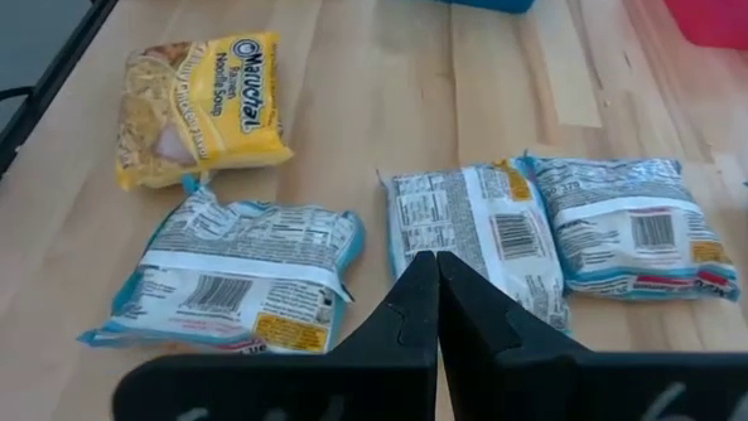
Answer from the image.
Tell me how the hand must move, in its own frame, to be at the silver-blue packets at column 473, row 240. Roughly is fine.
0.03m right, 0.06m down, 0.13m forward
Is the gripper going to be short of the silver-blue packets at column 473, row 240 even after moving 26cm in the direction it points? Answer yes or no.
no
